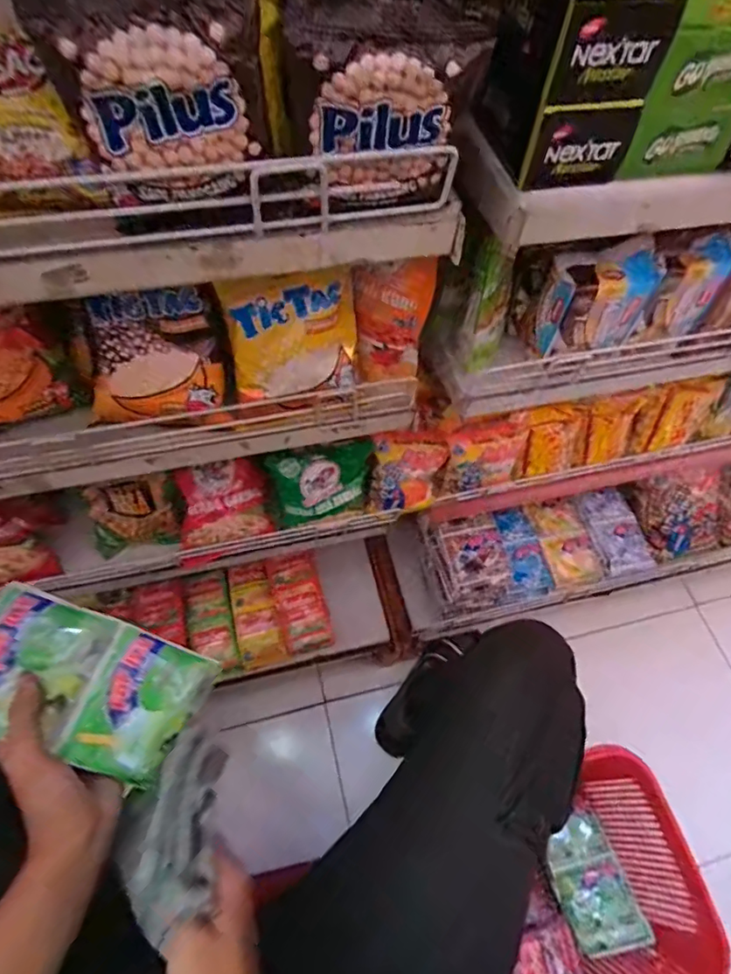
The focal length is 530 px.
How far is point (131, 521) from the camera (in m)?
0.615
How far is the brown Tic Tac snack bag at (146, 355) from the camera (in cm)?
43.7
